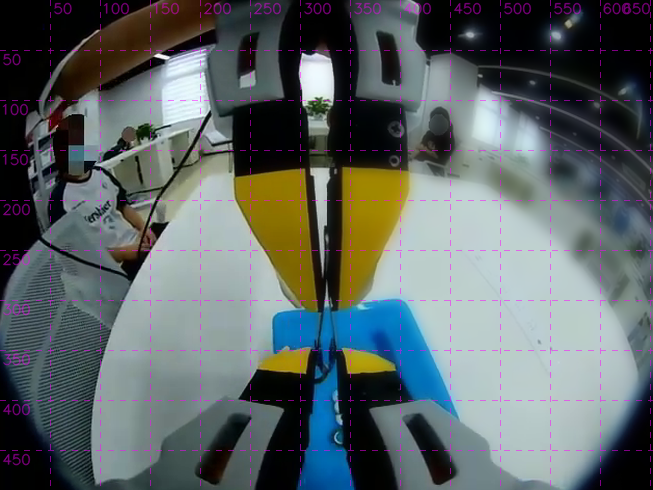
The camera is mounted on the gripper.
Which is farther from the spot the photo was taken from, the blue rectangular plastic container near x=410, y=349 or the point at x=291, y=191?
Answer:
It's the blue rectangular plastic container near x=410, y=349.
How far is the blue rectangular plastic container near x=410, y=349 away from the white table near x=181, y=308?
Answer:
260mm or so.
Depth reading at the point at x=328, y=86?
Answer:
Around 3038mm.
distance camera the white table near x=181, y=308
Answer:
About 221mm from the camera.
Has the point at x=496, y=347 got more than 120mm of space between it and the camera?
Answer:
yes
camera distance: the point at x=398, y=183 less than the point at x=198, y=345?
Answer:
yes
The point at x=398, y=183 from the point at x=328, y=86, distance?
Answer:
approx 4002mm
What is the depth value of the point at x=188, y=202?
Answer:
Estimated at 462mm.
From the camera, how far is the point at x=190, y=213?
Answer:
The point at x=190, y=213 sits about 415mm away.
